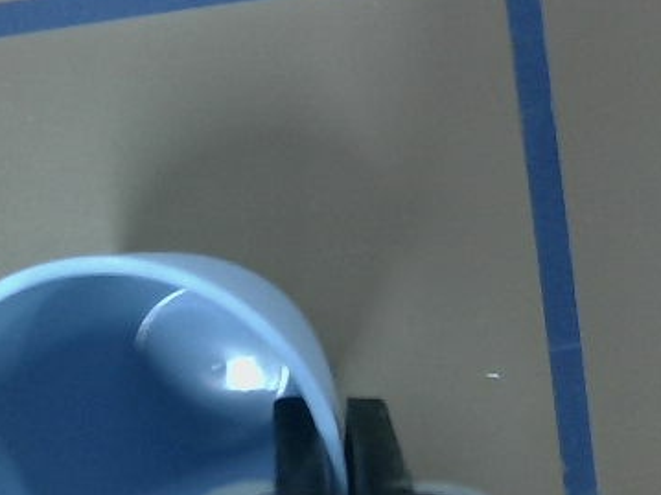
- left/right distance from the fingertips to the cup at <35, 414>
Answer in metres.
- Left by 0.068 metres
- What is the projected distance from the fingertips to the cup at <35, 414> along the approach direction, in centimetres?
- Approx. 4.0 centimetres
